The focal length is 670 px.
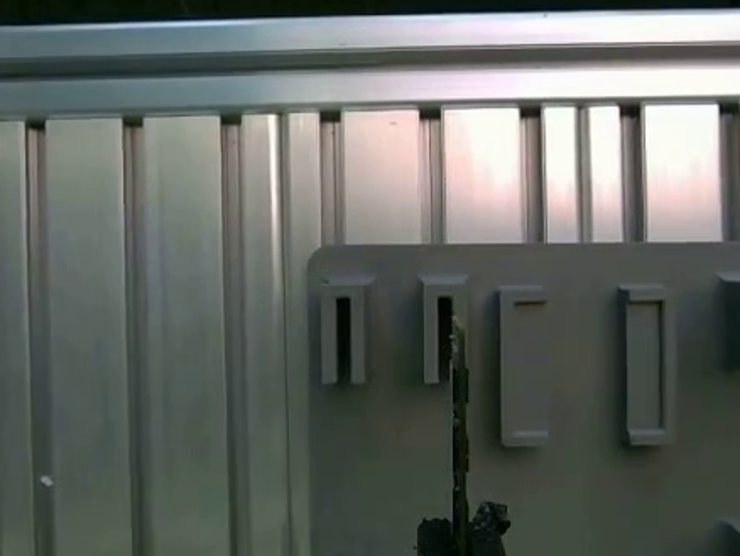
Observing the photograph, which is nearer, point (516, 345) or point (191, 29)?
point (516, 345)

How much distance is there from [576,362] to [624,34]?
13.0 cm

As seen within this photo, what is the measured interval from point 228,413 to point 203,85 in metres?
0.130

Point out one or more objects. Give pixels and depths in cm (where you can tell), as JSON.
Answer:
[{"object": "tray", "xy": [585, 514], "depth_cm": 25.6}, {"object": "ram", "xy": [458, 413]}]

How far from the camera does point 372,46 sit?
10.31 inches

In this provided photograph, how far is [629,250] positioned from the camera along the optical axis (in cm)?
25.2

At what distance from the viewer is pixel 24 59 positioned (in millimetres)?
271

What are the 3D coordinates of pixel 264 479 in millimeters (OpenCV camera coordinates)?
(-41, 79, 269)

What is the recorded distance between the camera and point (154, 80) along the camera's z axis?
0.269 meters

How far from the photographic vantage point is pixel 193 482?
0.889ft

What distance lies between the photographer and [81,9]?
1066mm

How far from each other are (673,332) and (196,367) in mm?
183

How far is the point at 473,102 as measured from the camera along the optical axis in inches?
10.30

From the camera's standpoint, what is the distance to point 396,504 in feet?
0.856

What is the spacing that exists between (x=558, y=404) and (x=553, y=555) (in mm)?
59

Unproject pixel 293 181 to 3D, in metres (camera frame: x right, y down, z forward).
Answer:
(-0.030, -0.038, 0.266)

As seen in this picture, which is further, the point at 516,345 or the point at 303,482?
the point at 303,482

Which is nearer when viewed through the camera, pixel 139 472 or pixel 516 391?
pixel 516 391
